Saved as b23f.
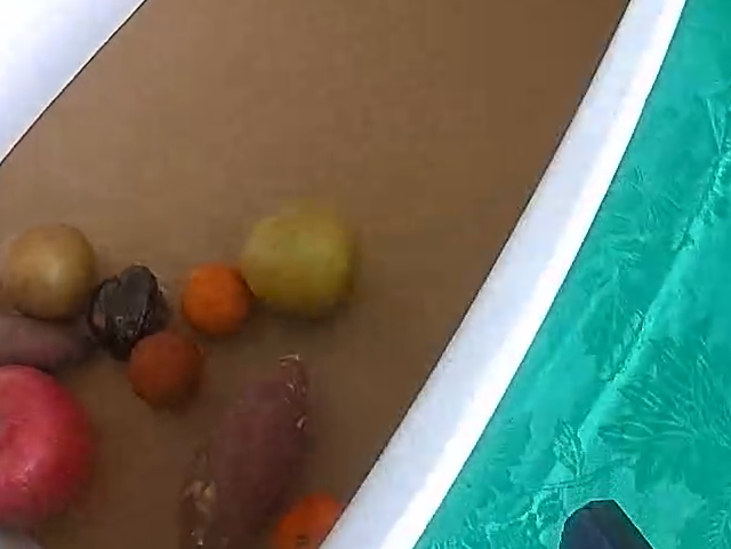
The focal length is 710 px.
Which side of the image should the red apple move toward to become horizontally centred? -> right
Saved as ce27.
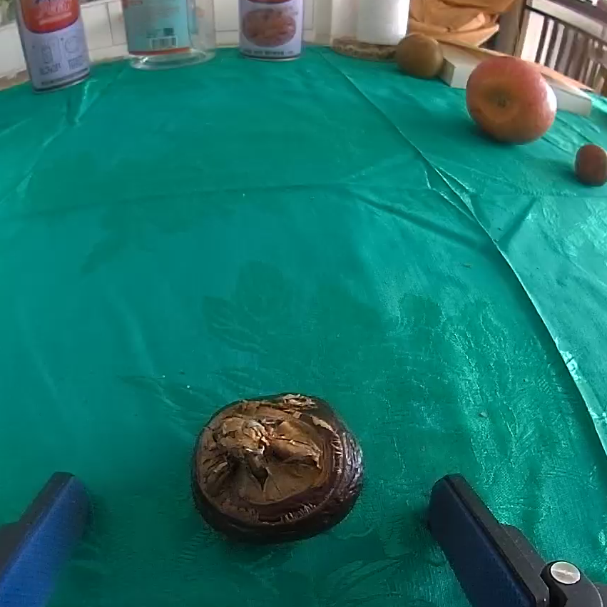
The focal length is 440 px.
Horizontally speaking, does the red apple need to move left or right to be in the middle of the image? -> left
